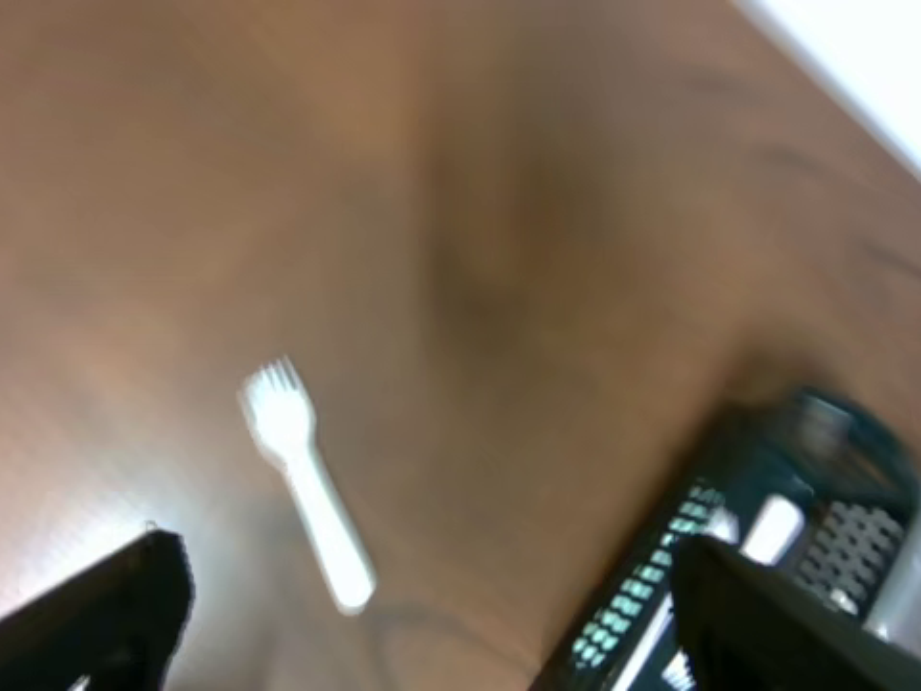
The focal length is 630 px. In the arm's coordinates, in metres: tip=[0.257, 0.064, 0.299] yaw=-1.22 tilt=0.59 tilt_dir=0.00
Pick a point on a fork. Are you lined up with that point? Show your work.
Fork: pixel (279, 411)
Spot straight below the gripper: (310, 442)
Offset right in the picture ≈ -0.020 m
Offset up in the picture ≈ 0.019 m
Picture right, in the arm's axes = (cos(yaw), sin(yaw)) = (cos(-1.22), sin(-1.22)) = (0.344, -0.939)
Picture up, in the arm's axes = (-sin(yaw), cos(yaw)) = (0.939, 0.344)
Move = offset right * picture right + offset up * picture up = -0.020 * (0.344, -0.939) + 0.019 * (0.939, 0.344) = (0.011, 0.025) m
Goal = tip + move = (0.257, 0.064) + (0.011, 0.025) = (0.268, 0.089) m
Length of the move = sqrt(0.011^2 + 0.025^2) = 0.027 m
Lined up (within 0.02 m)? 0.027 >= 0.02, so no
